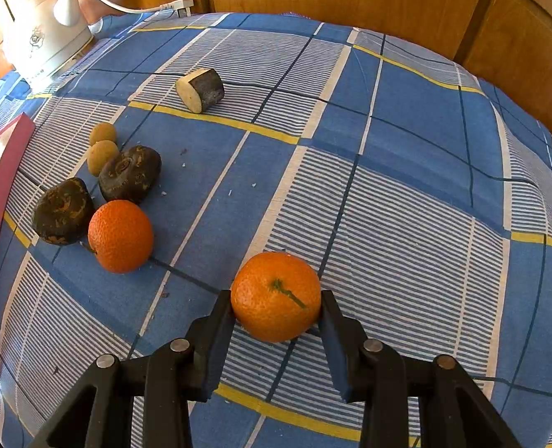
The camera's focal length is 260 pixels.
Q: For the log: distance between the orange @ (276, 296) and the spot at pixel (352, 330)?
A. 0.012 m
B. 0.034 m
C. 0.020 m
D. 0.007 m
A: B. 0.034 m
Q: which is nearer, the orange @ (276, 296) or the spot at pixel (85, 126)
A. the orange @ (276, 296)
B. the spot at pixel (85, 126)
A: A. the orange @ (276, 296)
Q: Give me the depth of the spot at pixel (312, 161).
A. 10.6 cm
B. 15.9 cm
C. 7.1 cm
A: B. 15.9 cm
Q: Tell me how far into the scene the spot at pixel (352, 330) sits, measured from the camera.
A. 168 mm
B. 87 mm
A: B. 87 mm
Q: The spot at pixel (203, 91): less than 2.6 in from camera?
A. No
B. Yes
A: A. No
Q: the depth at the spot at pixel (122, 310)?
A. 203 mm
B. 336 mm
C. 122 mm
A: C. 122 mm
